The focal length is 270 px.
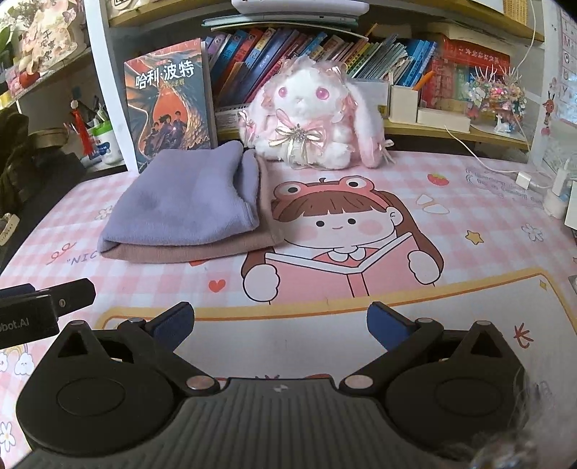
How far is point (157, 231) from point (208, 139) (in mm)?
230

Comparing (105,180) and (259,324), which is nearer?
(259,324)

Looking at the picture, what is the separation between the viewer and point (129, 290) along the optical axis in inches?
9.75

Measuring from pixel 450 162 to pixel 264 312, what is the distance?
424 mm

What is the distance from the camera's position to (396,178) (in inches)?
14.36

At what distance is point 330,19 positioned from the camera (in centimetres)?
32.7

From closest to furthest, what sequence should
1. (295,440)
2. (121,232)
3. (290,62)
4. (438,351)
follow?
(295,440) → (438,351) → (121,232) → (290,62)

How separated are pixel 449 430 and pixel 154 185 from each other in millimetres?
346

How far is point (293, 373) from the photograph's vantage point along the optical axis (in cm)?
17.3

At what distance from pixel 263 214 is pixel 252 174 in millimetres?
65

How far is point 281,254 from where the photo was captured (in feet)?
0.882

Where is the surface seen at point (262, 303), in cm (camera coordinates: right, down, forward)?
(-1.4, 5.4, 22.6)

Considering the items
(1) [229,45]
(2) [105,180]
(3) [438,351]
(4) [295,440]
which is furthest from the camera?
(2) [105,180]

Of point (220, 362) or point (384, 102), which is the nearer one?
point (220, 362)

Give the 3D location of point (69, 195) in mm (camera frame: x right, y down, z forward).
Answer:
(-470, -100, 463)

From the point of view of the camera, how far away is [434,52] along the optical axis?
1.225 feet

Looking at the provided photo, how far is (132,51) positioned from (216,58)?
0.697 ft

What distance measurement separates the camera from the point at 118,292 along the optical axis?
247 millimetres

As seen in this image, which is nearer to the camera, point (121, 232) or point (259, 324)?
point (259, 324)

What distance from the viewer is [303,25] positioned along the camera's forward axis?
0.351 metres

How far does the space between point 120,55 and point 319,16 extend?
0.381 m

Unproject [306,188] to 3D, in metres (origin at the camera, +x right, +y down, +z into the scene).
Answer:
(0.038, -0.070, 0.360)

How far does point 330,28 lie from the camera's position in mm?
342
